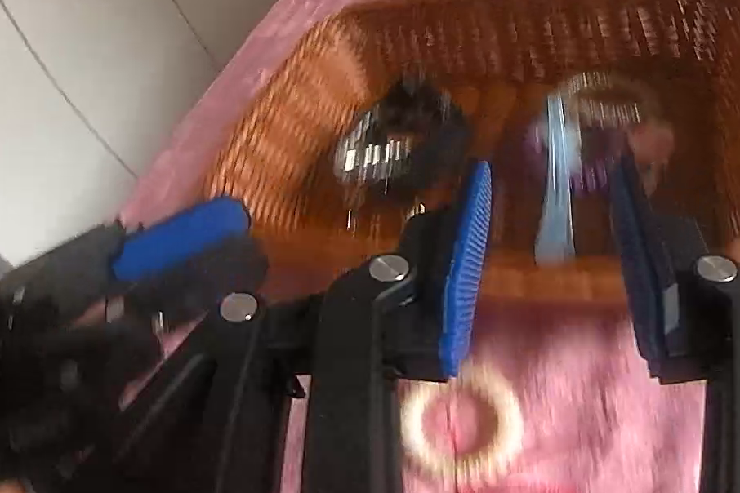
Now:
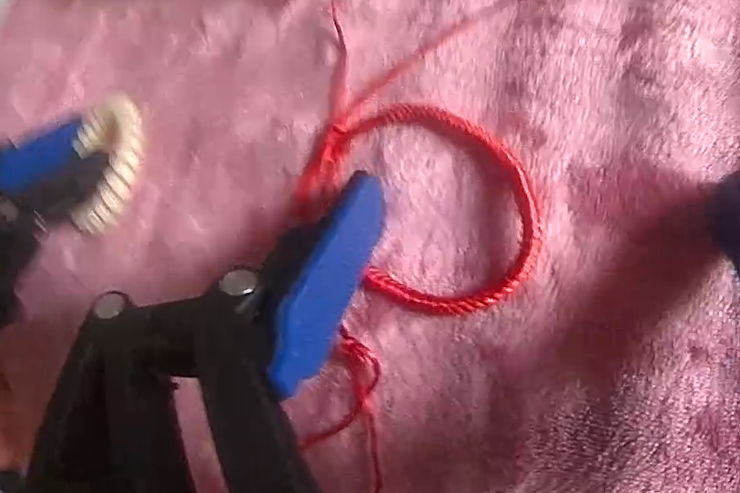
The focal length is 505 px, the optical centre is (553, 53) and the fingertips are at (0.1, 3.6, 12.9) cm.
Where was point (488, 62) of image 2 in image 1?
[559, 472]
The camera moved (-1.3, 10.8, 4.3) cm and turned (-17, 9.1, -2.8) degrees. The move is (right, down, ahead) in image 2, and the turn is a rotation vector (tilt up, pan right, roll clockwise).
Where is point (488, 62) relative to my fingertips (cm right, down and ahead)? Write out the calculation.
Same point in image 1: (559, 472)
Lens distortion: too large to triangulate
Estimated depth ~ 13.8 cm
Right of the camera = (x - centre x) * depth / focal length = (488 - 553) * 13.8 / 505 = -1.8 cm
Down from the camera = (y - centre y) * depth / focal length = (62 - 53) * 13.8 / 505 = 0.2 cm
Offset = (right, down, depth) - fingertips = (-1.8, 0.2, 13.8) - (0.1, 3.6, 12.9) = (-1.9, -3.4, 0.9) cm
Is that point where the fingertips would close? no
